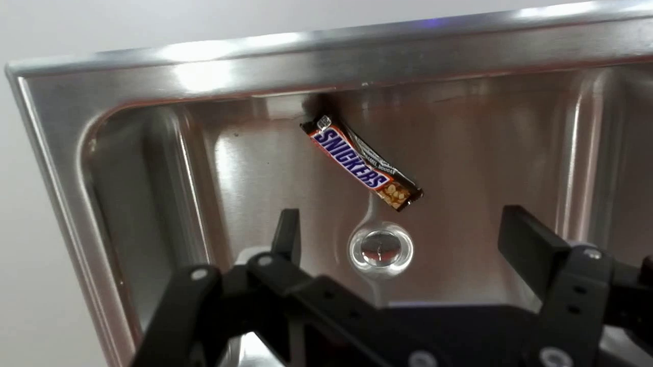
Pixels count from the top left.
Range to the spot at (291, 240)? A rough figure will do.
approximately 13 centimeters
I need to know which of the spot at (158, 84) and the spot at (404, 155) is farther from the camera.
the spot at (404, 155)
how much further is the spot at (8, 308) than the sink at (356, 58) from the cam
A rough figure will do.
approximately 12 centimeters
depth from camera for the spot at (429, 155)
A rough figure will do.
approximately 35 centimeters
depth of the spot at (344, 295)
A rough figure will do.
approximately 9 centimeters
